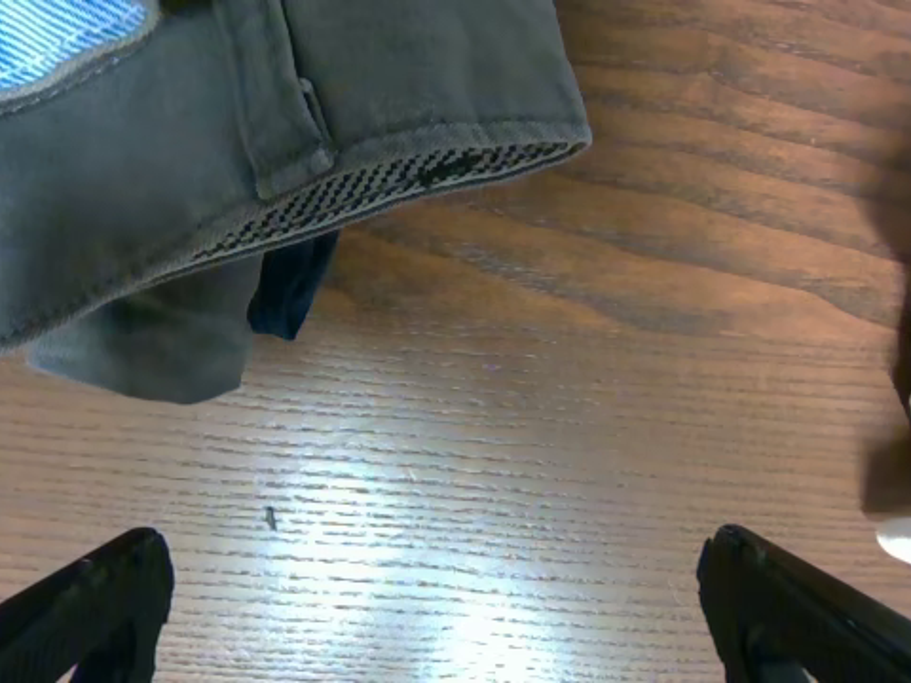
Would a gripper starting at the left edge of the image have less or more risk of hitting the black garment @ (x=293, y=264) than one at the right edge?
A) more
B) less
A
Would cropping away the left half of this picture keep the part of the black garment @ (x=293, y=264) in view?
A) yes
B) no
B
